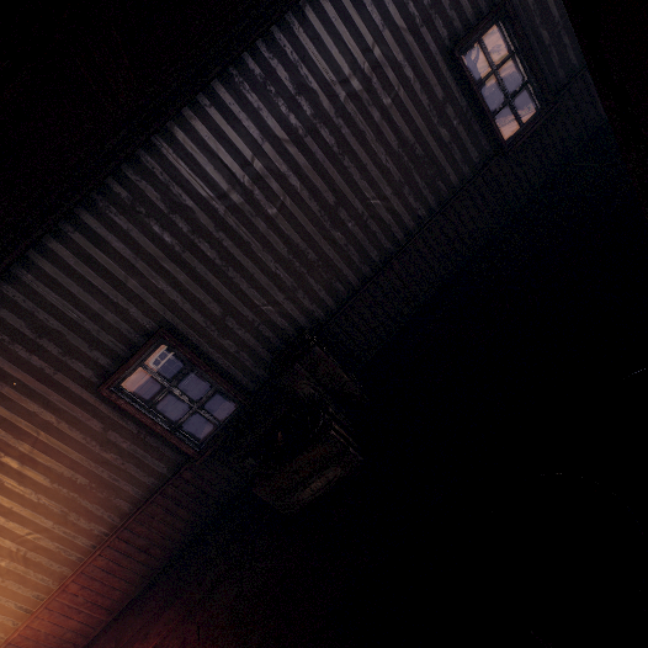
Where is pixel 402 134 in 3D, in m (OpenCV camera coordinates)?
(1.02, -2.43, 5.22)

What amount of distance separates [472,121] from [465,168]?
594 millimetres

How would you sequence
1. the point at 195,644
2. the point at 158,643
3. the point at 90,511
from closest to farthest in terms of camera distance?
the point at 195,644 → the point at 158,643 → the point at 90,511

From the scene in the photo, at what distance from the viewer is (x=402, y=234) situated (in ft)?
18.0

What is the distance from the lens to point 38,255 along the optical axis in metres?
4.33

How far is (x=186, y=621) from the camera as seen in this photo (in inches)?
167

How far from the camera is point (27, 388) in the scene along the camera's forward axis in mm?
4528

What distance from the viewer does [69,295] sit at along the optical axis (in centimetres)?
448

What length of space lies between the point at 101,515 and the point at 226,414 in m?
8.03

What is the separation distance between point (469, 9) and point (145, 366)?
603cm

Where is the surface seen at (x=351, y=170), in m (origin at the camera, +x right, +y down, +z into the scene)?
(0.36, -1.93, 5.12)

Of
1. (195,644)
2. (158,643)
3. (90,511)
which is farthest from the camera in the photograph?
(90,511)

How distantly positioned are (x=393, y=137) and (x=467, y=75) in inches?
49.5

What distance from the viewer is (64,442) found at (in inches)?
187

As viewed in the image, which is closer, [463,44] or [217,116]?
[217,116]

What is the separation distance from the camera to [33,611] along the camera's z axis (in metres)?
5.02

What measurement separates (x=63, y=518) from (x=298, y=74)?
6.05 meters

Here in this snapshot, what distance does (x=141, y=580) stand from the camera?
5.32 m

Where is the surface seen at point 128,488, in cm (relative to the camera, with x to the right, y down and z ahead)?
(-251, 213, 507)

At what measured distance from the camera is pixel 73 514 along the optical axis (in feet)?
16.2

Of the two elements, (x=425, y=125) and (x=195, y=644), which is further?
(x=425, y=125)

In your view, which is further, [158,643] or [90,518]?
[90,518]

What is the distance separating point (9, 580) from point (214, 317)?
4.14 metres
